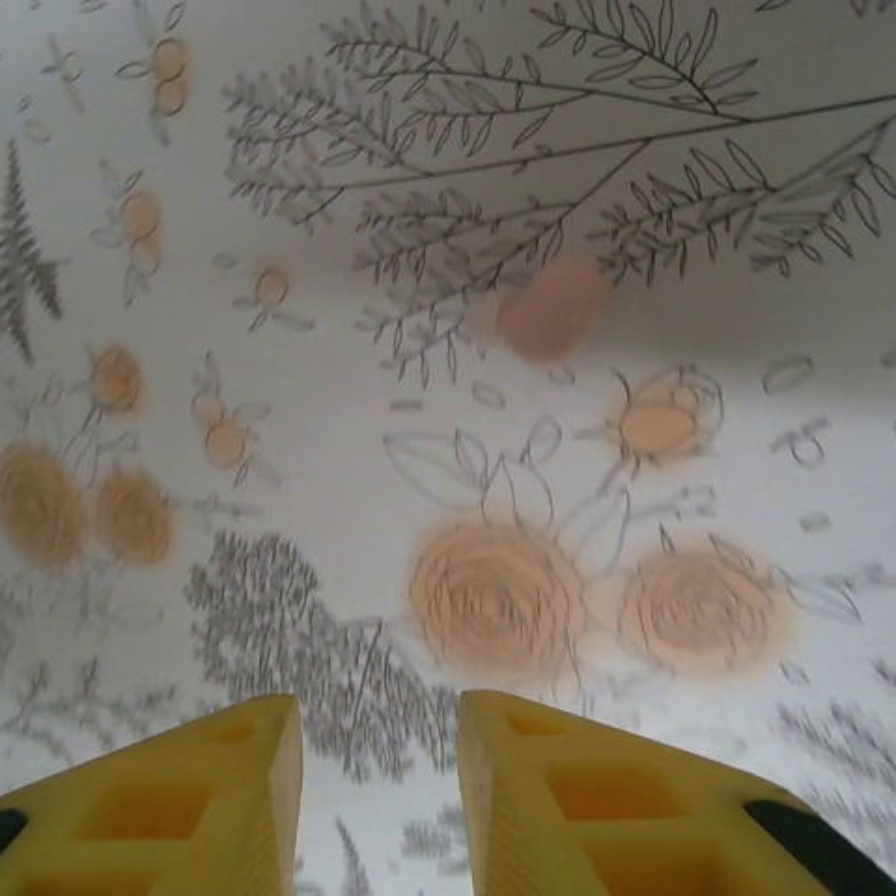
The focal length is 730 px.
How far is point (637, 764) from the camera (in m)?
0.071
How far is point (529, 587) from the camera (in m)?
0.158
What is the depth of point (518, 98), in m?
0.137
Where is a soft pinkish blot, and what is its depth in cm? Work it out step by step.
Pixel: (551, 308)
Opposite edges: (513, 350), (599, 265)
Apparent span = sqrt((599 - 513)^2 + (350 - 265)^2) = 121 px
Physical span: about 2.3 cm
Distance = focal length * physical span / apparent span = 730 * 2.3 / 121 = 13.9 cm
